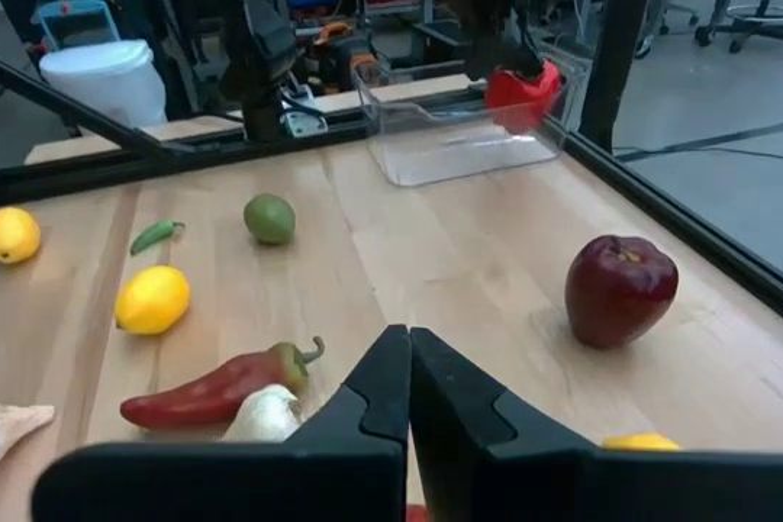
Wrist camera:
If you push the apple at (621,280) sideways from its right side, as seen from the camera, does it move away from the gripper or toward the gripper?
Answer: toward the gripper
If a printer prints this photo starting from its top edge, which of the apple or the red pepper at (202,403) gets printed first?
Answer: the apple
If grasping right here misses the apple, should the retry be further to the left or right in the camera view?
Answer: right
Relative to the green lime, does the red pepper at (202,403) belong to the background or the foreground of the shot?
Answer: the foreground
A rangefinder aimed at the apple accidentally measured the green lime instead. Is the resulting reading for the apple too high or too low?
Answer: too high
